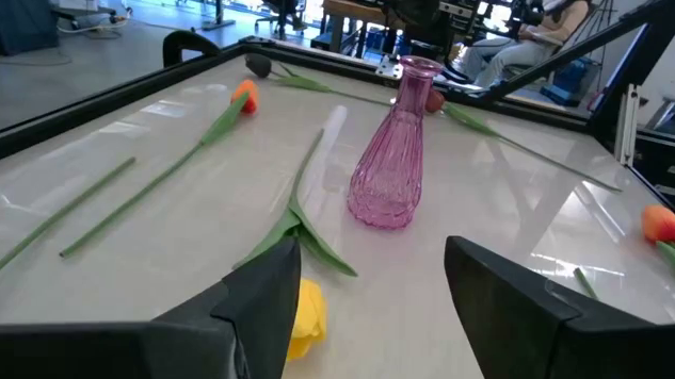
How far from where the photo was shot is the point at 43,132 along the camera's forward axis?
35.0 centimetres

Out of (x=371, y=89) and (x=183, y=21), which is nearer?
(x=371, y=89)

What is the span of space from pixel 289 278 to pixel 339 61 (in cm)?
72.9

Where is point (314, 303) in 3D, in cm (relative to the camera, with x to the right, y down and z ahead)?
(-1.4, 7.0, 20.9)

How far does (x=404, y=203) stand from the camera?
0.313 metres

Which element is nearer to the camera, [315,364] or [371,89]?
[315,364]

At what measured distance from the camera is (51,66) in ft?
7.825

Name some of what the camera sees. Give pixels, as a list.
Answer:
- pink glass vase (397, 159)

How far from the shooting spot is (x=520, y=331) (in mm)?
68

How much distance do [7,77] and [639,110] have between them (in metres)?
3.032

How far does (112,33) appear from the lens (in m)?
3.197

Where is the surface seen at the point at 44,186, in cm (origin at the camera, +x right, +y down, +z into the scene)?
(-25.4, -0.2, 30.0)

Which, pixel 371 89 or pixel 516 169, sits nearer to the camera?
pixel 516 169

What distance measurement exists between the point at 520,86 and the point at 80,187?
27.83 inches

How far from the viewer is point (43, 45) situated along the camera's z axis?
2619 millimetres

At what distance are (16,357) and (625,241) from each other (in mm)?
493

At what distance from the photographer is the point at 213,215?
0.304 m

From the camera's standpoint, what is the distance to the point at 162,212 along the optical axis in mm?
298
